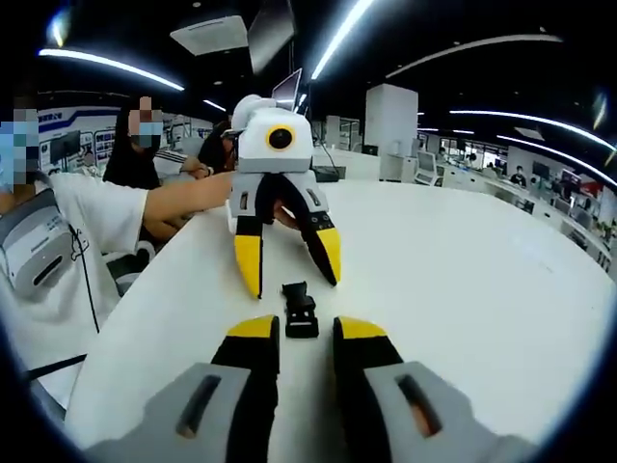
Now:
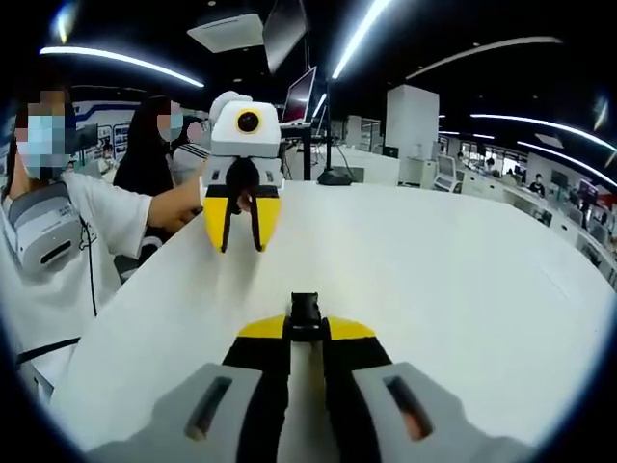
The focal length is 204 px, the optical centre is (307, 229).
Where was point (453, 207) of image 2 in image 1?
[442, 201]
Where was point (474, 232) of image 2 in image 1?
[461, 222]
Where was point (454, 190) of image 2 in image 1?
[435, 184]
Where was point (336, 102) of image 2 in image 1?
[316, 103]
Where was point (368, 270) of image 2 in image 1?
[374, 257]
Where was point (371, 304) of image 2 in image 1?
[383, 284]
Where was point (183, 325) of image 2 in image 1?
[209, 322]
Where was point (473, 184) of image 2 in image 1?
[454, 178]
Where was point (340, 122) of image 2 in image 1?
[319, 123]
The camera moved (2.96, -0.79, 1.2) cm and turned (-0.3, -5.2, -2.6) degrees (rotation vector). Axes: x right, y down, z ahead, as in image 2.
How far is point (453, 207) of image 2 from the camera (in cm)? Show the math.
Match in image 1: (442, 201)
Lens distortion: too large to triangulate
Depth ~ 41.3 cm
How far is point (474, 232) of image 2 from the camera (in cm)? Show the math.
Match in image 1: (461, 222)
Lens distortion: too large to triangulate
Depth ~ 27.9 cm
